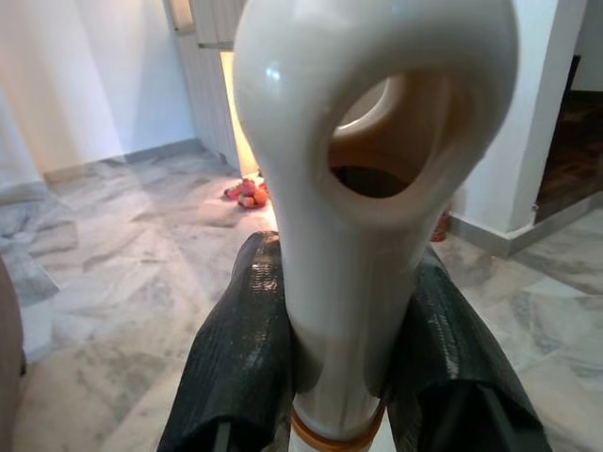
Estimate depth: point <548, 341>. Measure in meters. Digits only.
1.034
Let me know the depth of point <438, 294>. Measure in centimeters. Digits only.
6.9
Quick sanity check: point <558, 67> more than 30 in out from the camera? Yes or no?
Yes.
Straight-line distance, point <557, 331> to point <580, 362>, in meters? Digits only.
0.100
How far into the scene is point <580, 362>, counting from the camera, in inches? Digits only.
38.4
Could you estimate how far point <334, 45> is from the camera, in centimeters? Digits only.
4.6
